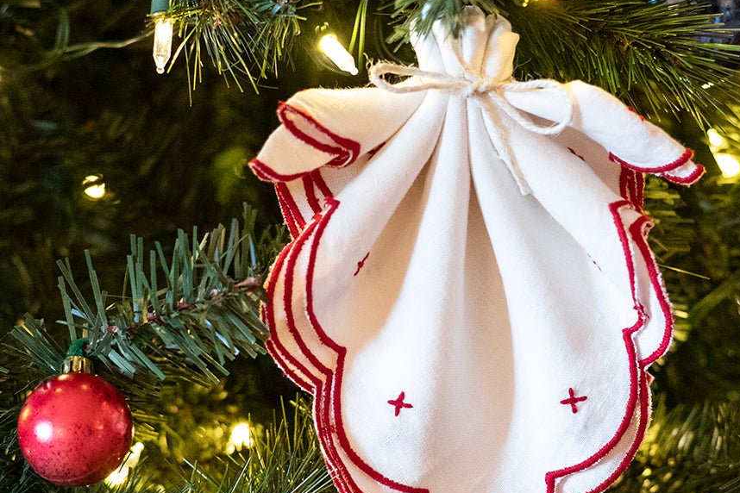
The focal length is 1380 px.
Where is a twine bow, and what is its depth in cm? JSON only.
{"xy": [486, 101], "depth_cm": 52.8}
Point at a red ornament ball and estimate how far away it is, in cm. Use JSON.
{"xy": [74, 429], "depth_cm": 49.7}
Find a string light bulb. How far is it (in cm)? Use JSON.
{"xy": [161, 15], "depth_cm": 54.0}
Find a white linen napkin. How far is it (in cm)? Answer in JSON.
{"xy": [470, 306], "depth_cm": 54.7}
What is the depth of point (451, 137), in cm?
52.6
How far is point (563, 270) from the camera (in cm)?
54.5
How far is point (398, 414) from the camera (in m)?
0.526
